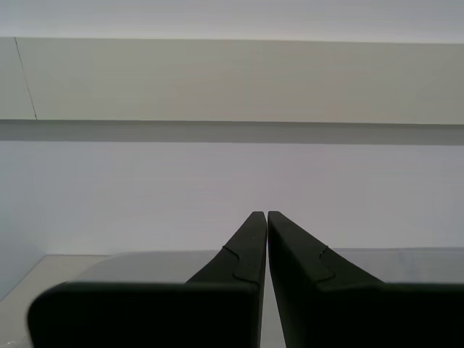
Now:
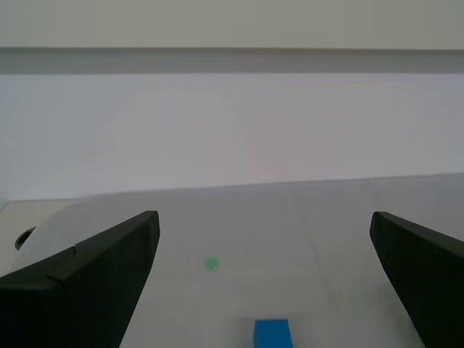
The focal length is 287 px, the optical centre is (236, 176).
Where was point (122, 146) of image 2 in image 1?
[155, 205]
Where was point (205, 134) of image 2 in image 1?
[234, 196]
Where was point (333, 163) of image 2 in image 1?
[361, 228]
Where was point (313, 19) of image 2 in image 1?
[337, 96]
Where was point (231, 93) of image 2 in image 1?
[260, 159]
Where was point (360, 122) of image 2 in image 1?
[387, 188]
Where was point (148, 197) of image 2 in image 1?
[176, 256]
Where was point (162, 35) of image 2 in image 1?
[201, 109]
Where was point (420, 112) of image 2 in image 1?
[448, 180]
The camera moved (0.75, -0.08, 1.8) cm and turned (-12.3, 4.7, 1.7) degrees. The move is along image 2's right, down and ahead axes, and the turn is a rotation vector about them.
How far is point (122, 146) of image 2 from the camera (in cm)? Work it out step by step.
Same point in image 1: (155, 205)
Lens distortion: small
With the camera's turn undone = (155, 205) rotated by (12.3, -4.7, -1.7) degrees = (129, 146)
Parallax in x = 129 - 122 = 7 px, too small to triangulate
Depth ≈ 52.0 cm
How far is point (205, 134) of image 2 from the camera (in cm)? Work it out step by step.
Same point in image 1: (234, 196)
Lens distortion: small
With the camera's turn undone = (234, 196) rotated by (12.3, -4.7, -1.7) degrees = (210, 134)
Parallax in x = 210 - 205 = 5 px, too small to triangulate
Depth ≈ 52.1 cm
